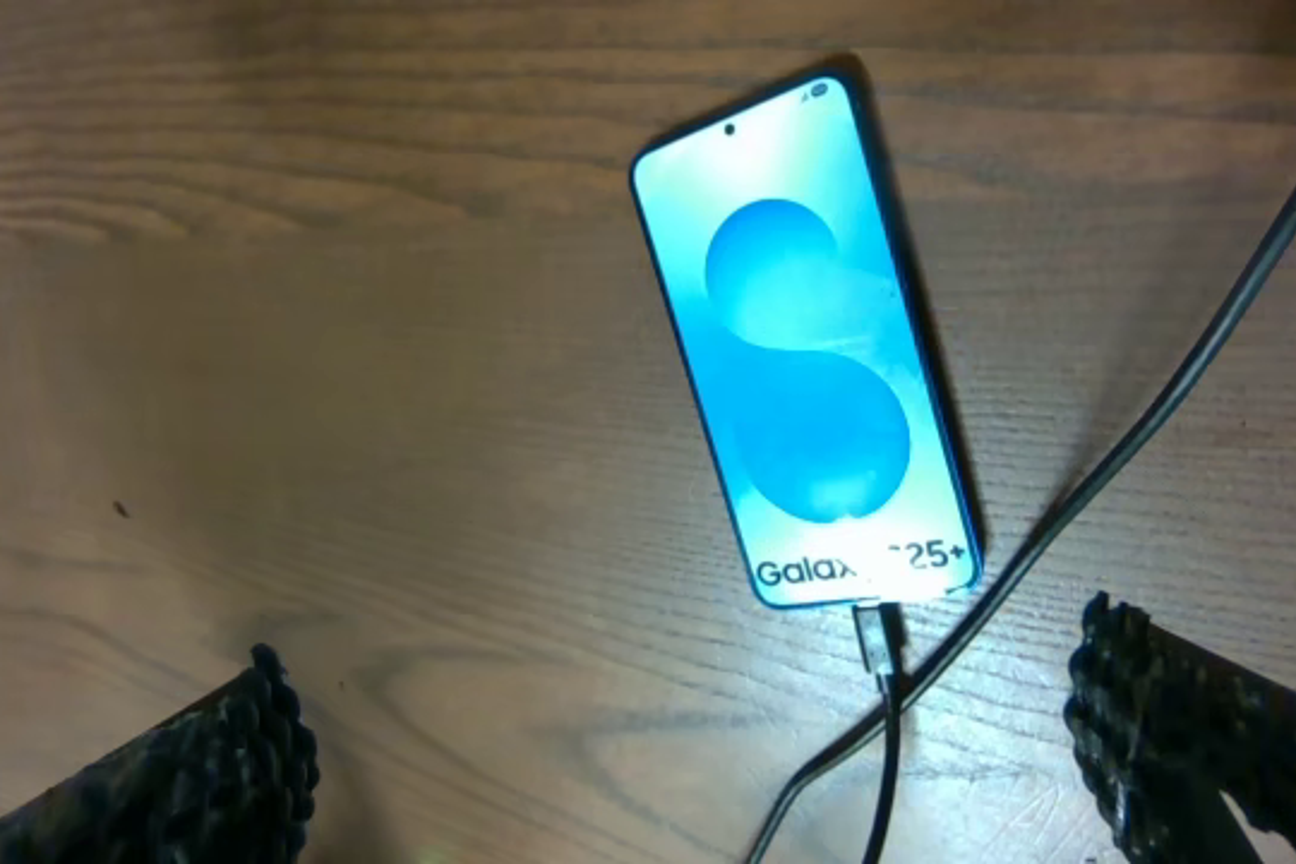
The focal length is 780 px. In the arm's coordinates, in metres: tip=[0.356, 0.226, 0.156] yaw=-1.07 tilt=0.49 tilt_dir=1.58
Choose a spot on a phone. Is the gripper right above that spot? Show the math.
Phone: at (807, 361)
Going straight down, the gripper lands at: (886, 451)
Error right in the image ≈ -0.025 m
Error up in the image ≈ 0.026 m
Image right, in the arm's axes = (cos(yaw), sin(yaw)) = (cos(-1.07), sin(-1.07)) = (0.480, -0.877)
Image up, in the arm's axes = (-sin(yaw), cos(yaw)) = (0.877, 0.480)
Move = error right × image right + error up × image up = -0.025 × (0.480, -0.877) + 0.026 × (0.877, 0.480) = (0.011, 0.034) m
New position = tip + move = (0.356, 0.226) + (0.011, 0.034) = (0.367, 0.260) m
Distance to move = √(0.011² + 0.034²) = 0.036 m
Lined up (within 0.02 m)? 0.036 ≥ 0.02, so no
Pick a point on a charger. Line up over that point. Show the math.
Charger: at (1198, 361)
Going straight down, the gripper lands at: (886, 451)
Error right in the image ≈ 0.075 m
Error up in the image ≈ 0.032 m
Image right, in the arm's axes = (cos(yaw), sin(yaw)) = (cos(-1.07), sin(-1.07)) = (0.480, -0.877)
Image up, in the arm's axes = (-sin(yaw), cos(yaw)) = (0.877, 0.480)
Move = error right × image right + error up × image up = 0.075 × (0.480, -0.877) + 0.032 × (0.877, 0.480) = (0.064, -0.050) m
New position = tip + move = (0.356, 0.226) + (0.064, -0.050) = (0.420, 0.176) m
Distance to move = √(0.064² + (-0.050)²) = 0.081 m
Lined up before the move (within 0.02 m)? 0.081 ≥ 0.02, so no
